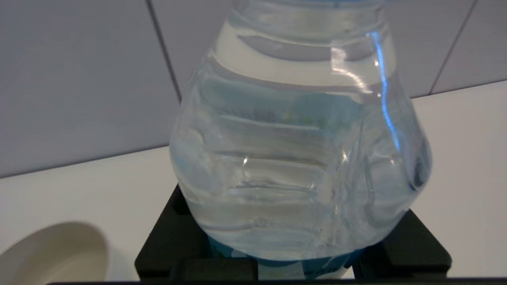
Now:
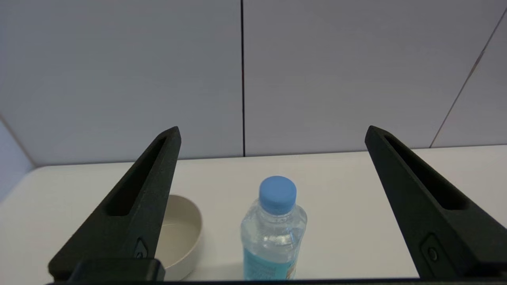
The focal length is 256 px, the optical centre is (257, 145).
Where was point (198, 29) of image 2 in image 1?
out of view
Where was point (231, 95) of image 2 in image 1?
[146, 59]
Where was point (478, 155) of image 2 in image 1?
[484, 95]
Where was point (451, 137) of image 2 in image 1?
[451, 77]
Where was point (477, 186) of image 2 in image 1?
[490, 135]
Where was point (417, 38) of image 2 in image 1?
out of view
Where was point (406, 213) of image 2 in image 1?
on the gripper
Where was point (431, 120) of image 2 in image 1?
[426, 58]
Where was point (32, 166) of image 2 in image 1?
out of view
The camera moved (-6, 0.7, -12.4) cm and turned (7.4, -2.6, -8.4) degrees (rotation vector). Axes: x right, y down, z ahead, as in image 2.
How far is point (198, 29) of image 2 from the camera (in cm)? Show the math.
Same point in image 1: out of view, so can't triangulate
Estimated depth ≈ 37.7 cm
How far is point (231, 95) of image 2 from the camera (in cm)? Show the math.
Same point in image 1: (146, 59)
Lens distortion: small
Without the rotation = (146, 59) rotated by (-7.4, 2.6, 8.4) degrees = (174, 82)
Disparity in x = 174 - 231 = -57 px
Pixels from centre = 174 - 257 = -83 px
Depth = (focal length × move right - pixels from centre × move ahead) / disparity = (256 × (-6) - (-83) × (-12.4)) / (-57) = (-1536 - 1029.2) / (-57) = -2565.2 / (-57) = 45.0 cm
